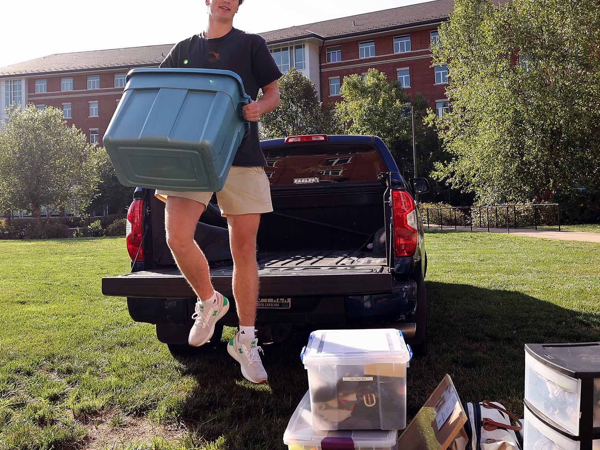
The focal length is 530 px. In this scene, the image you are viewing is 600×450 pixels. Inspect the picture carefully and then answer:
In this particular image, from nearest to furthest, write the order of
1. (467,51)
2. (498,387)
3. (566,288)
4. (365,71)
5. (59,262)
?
(498,387) → (566,288) → (59,262) → (467,51) → (365,71)

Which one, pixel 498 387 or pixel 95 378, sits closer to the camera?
pixel 498 387

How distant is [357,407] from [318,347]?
28cm

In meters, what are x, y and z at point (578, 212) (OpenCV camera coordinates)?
(14.13, -0.63, 25.82)

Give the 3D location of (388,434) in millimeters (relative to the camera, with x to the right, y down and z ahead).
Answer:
(319, 755, 1874)

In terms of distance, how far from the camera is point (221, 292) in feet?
10.7

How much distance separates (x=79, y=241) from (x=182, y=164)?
24056mm

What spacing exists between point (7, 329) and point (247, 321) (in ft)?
11.9

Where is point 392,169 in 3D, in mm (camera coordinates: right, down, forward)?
(700, -414, 3958)

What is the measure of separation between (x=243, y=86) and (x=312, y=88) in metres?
36.9

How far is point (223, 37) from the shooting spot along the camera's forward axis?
10.6 ft

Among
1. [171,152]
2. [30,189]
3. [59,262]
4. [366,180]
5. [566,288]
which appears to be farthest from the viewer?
[30,189]

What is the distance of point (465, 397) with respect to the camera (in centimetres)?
292

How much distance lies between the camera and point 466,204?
39.6 metres

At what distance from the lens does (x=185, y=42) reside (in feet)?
10.6

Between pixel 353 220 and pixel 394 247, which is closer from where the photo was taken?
pixel 394 247

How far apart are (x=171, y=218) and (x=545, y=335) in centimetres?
328

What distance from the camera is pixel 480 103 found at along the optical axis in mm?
27489

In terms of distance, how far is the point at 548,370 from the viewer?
5.80 ft

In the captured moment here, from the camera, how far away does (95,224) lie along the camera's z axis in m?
34.0

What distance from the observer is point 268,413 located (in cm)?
294

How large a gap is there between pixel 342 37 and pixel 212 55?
46.3m

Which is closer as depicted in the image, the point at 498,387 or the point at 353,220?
the point at 498,387
